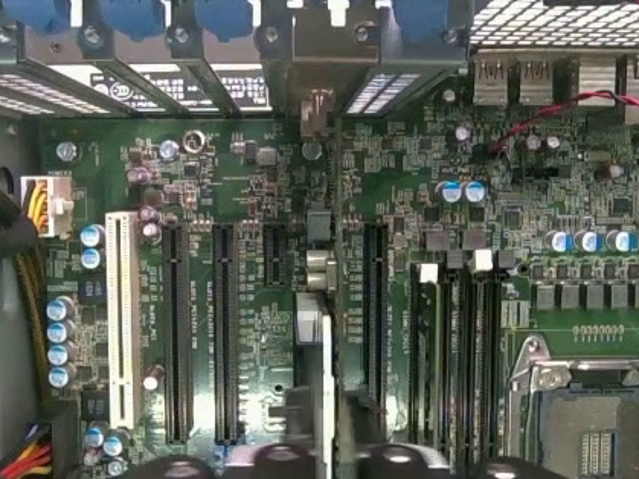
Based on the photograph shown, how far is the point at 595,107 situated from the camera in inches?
8.80

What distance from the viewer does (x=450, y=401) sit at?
0.255 m

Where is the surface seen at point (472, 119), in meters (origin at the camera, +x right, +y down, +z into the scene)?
(0.062, -0.049, 0.246)

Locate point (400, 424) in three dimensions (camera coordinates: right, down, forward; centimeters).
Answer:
(3.4, 7.7, 25.4)

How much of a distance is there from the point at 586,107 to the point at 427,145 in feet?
0.199

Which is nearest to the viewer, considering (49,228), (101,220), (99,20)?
(99,20)

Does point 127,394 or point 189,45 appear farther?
point 127,394

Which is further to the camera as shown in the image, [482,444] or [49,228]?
[482,444]

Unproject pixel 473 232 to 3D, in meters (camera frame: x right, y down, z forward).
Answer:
(0.063, -0.003, 0.247)

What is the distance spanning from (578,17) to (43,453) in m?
0.236

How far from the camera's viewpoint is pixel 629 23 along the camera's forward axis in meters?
0.180

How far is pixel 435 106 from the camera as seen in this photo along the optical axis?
0.245 m

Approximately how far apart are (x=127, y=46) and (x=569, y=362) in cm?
21.4

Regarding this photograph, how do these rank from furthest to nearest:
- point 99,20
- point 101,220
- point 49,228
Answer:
point 101,220 → point 49,228 → point 99,20

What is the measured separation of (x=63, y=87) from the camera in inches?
6.81

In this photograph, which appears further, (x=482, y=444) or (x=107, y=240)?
(x=482, y=444)

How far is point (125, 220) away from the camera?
0.232m

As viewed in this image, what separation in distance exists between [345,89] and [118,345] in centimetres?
13.7

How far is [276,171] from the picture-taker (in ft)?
0.807

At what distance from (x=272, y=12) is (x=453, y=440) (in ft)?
0.638

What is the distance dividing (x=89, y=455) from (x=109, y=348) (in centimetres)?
4.7

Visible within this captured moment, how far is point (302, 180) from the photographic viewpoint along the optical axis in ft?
0.809

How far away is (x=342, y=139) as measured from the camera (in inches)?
9.66
